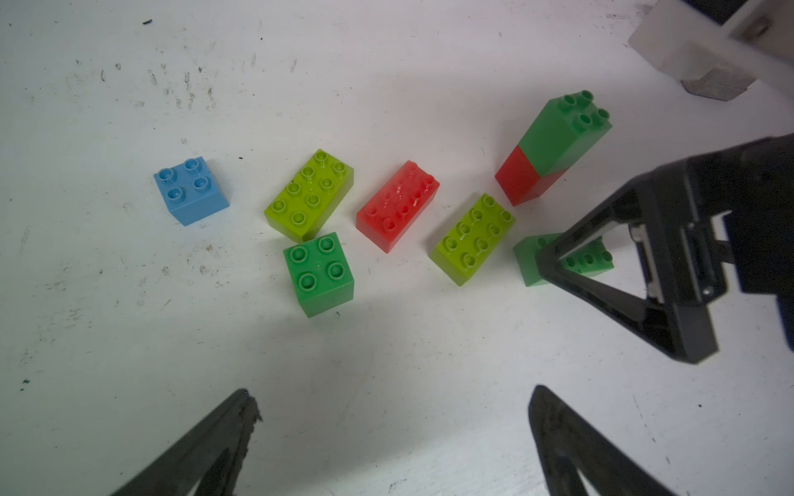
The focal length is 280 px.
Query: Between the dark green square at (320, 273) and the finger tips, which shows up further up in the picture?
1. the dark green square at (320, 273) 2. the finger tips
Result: 1
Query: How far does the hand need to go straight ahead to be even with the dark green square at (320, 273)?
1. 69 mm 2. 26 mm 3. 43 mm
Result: 1
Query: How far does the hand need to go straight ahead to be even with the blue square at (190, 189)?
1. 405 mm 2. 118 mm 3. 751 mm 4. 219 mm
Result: 2
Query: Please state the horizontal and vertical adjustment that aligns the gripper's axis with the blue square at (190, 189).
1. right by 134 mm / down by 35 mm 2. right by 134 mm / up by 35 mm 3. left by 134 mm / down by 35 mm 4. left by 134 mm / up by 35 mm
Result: 4
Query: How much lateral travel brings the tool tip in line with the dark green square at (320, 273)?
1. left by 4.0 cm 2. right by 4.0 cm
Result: 1
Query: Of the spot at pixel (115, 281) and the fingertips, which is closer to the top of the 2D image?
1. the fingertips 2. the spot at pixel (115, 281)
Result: 2
